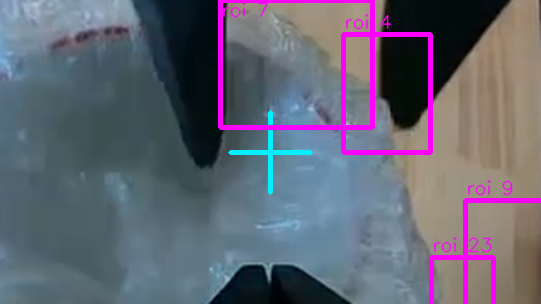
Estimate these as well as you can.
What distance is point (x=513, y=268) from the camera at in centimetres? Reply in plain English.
Point (x=513, y=268) sits 26.1 cm from the camera.
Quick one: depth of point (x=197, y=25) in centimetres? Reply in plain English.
From the lens, point (x=197, y=25) is about 12.6 cm away.
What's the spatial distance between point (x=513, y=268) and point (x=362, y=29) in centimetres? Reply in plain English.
The segment joining point (x=513, y=268) and point (x=362, y=29) has a length of 13.7 cm.
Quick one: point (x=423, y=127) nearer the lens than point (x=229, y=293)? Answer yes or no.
No
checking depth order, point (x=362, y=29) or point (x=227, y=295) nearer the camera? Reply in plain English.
For point (x=362, y=29) versus point (x=227, y=295), closer to the camera is point (x=227, y=295).
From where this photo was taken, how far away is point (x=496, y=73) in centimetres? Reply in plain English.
The distance between the lens and point (x=496, y=73) is 32.6 cm.
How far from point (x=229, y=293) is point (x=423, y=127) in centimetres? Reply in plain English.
Straight-line distance, point (x=423, y=127) to point (x=229, y=293): 21.8 cm.
